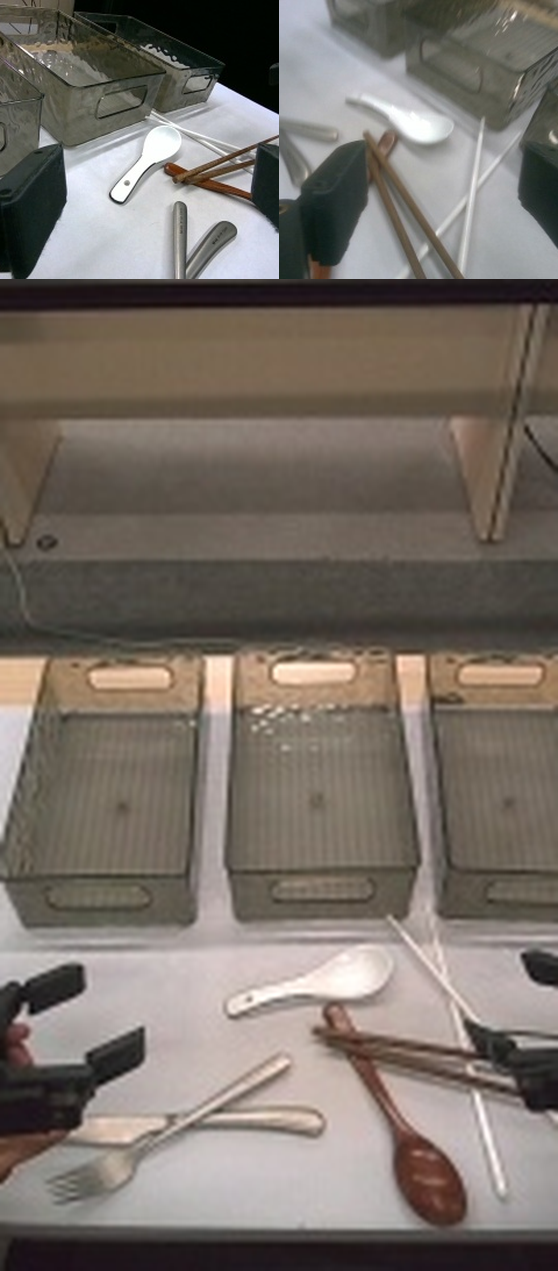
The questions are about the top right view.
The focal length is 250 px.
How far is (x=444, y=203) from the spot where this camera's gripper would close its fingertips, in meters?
0.11

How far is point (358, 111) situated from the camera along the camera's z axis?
0.28 m

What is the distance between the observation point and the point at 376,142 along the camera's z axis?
9.81 inches

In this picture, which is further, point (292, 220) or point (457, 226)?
point (457, 226)

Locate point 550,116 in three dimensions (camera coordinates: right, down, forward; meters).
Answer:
(0.107, -0.018, 0.203)

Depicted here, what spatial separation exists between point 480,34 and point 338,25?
0.22 metres

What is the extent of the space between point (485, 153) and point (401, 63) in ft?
0.58

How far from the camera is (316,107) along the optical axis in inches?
11.31

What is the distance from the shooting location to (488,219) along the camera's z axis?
0.20m

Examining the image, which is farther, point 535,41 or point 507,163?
point 535,41

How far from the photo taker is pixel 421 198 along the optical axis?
0.22 meters

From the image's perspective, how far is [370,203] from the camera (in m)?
0.21

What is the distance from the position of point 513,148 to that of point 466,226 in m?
0.10

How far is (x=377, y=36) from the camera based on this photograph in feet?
1.07

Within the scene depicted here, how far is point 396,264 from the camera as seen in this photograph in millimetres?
182

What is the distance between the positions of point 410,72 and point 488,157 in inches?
5.91

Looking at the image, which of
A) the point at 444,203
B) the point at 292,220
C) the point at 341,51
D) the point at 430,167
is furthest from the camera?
the point at 341,51

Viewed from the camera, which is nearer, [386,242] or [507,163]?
[386,242]

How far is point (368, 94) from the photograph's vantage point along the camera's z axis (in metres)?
0.30

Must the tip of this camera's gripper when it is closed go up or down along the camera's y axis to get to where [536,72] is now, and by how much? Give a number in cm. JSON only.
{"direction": "up", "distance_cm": 6.6}

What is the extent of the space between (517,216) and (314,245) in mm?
180

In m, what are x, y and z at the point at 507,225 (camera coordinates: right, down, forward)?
(0.071, 0.069, 0.201)

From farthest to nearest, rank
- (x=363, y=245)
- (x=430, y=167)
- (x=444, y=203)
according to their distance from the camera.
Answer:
(x=430, y=167)
(x=444, y=203)
(x=363, y=245)

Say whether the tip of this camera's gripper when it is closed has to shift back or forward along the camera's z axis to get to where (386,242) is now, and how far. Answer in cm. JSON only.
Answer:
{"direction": "forward", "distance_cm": 7.9}

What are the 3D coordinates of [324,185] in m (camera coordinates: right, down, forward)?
(-0.025, 0.012, 0.067)

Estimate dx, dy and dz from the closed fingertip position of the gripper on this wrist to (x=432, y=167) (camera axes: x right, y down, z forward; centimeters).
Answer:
(0.3, 2.0, 12.4)

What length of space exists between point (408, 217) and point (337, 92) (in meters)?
0.18
